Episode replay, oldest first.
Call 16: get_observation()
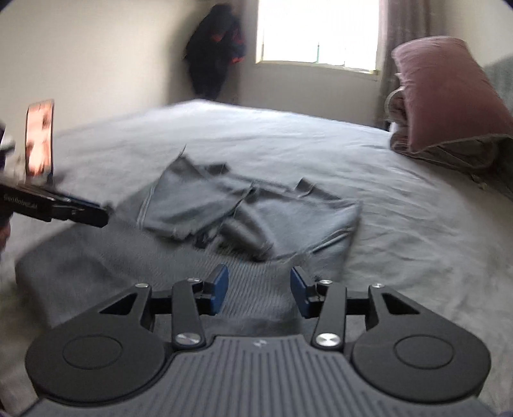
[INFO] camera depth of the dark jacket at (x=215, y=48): 6.5 feet
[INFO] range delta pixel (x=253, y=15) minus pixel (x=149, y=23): 1.7 feet
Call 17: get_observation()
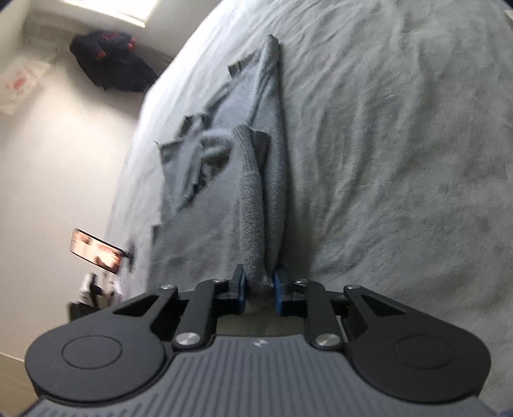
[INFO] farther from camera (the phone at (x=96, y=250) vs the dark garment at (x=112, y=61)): the dark garment
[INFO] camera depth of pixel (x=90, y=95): 5.9 feet
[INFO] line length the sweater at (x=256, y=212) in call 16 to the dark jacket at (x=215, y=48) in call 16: 8.0 feet
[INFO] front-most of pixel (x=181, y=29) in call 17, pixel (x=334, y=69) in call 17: pixel (x=334, y=69) in call 17
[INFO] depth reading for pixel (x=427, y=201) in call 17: 0.3 feet
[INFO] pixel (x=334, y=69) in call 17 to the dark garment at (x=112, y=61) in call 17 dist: 8.5 feet
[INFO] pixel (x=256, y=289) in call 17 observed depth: 0.4 feet
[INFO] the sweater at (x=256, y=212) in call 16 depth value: 1.0 feet
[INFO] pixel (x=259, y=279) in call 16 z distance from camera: 0.6 feet
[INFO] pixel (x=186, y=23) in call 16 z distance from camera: 6.1 feet
